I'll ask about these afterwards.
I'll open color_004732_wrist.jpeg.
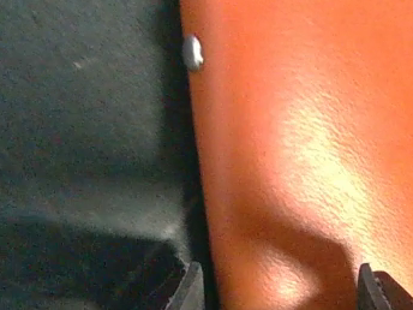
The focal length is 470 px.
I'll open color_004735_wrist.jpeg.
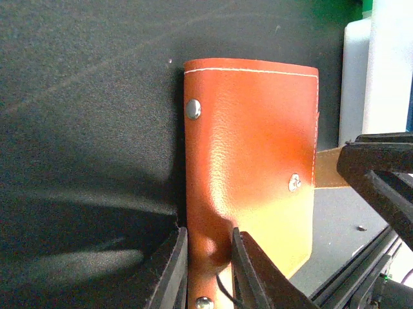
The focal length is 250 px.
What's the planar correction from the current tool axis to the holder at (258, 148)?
Right 0.7 inches; up 1.3 inches
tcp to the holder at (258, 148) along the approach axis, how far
Roughly 0.7 inches
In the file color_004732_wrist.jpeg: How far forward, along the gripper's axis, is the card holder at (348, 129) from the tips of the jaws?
Roughly 0.4 inches
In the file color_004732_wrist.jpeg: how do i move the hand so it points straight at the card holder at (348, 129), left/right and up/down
Right 0.5 inches; up 1.3 inches
